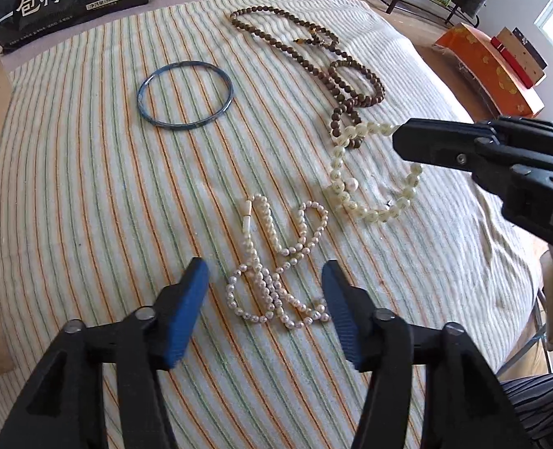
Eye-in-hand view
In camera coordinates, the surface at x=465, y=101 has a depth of 924 millimetres.
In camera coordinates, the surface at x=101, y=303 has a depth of 105 millimetres.
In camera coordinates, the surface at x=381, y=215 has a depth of 158 millimetres.
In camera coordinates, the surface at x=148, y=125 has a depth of 139 millimetres.
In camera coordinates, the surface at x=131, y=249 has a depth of 117 millimetres.
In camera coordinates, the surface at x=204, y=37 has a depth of 176 millimetres.
